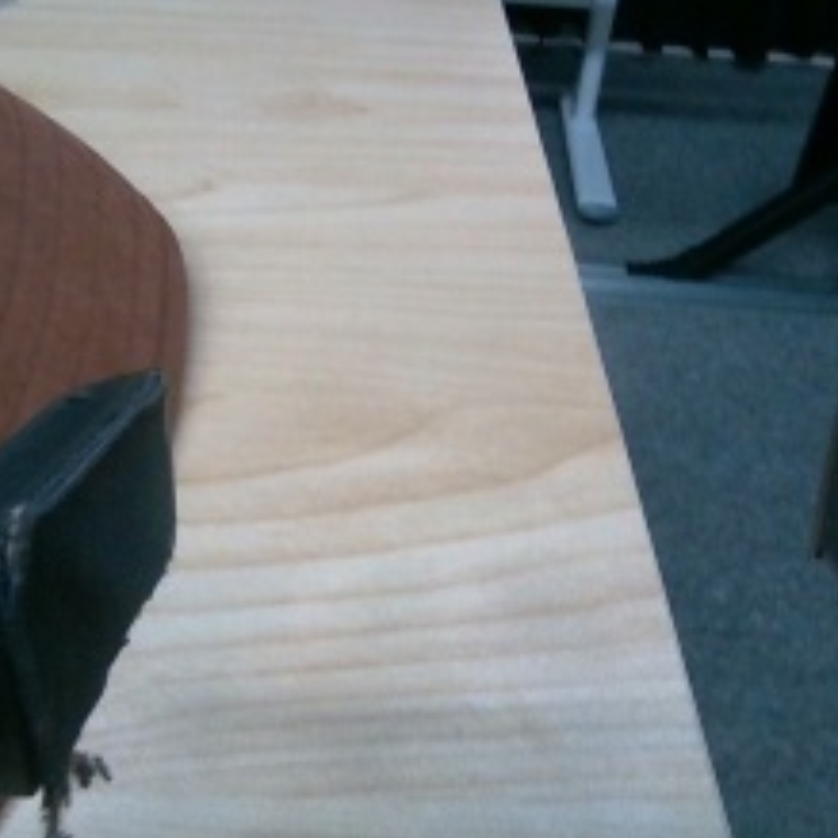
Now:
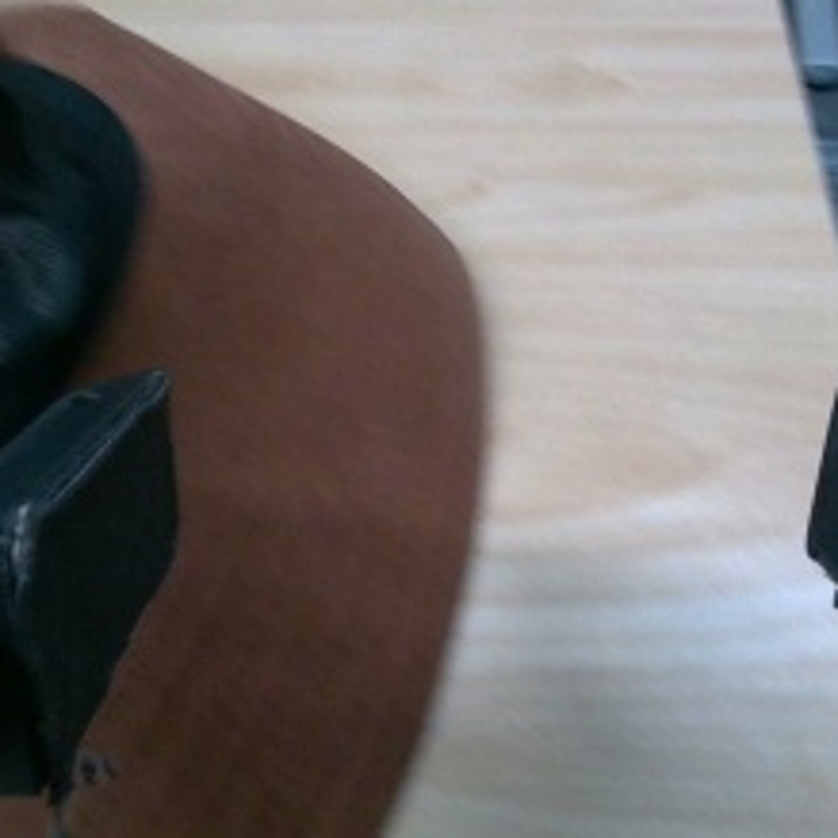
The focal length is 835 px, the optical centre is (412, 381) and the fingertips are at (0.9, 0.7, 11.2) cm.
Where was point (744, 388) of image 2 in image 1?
[472, 354]
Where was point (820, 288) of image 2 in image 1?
[554, 271]
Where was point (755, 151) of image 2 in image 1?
[493, 162]
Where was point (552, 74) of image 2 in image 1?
[297, 99]
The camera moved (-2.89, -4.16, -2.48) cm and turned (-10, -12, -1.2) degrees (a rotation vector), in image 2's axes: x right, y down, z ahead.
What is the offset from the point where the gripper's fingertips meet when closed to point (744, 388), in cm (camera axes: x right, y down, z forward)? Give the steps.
Same point in image 1: (472, 354)
Lens distortion: small
Without the rotation = (472, 354) rotated by (10, 12, 1.2) degrees = (659, 205)
Parallax in y = 205 - 388 = -183 px
Pixels from centre = 205 - 381 = -176 px
Depth = (focal length × move down - pixels from centre × move ahead) / parallax = (835 × (-4.16) - (-176) × (-2.48)) / (-183) = (-3473.6 - 436.48) / (-183) = -3910.08 / (-183) = 21.4 cm
Right of the camera = (x - centre x) × depth / focal length = (744 - 412) × 21.4 / 835 = 8.5 cm
Down from the camera = (y - centre y) × depth / focal length = (388 - 381) × 21.4 / 835 = 0.2 cm
From the fingertips = (right, down, depth) - fingertips = (8.5, 0.2, 21.4) - (0.9, 0.7, 11.2) = (7.6, -0.5, 10.2) cm
If I closed now, would that point be between the fingertips? no
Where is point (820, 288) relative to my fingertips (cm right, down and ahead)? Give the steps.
Same point in image 1: (554, 271)
Lens distortion: small
Without the rotation = (554, 271) rotated by (10, 12, 1.2) degrees = (758, 110)
Parallax in y = 110 - 288 = -178 px
Pixels from centre = 110 - 381 = -271 px
Depth = (focal length × move down - pixels from centre × move ahead) / parallax = (835 × (-4.16) - (-271) × (-2.48)) / (-178) = (-3473.6 - 672.08) / (-178) = -4145.68 / (-178) = 23.3 cm
Right of the camera = (x - centre x) × depth / focal length = (820 - 412) × 23.3 / 835 = 11.4 cm
Down from the camera = (y - centre y) × depth / focal length = (288 - 381) × 23.3 / 835 = -2.6 cm
From the fingertips = (right, down, depth) - fingertips = (11.4, -2.6, 23.3) - (0.9, 0.7, 11.2) = (10.5, -3.3, 12.1) cm
If I closed now, would that point be between the fingertips? no
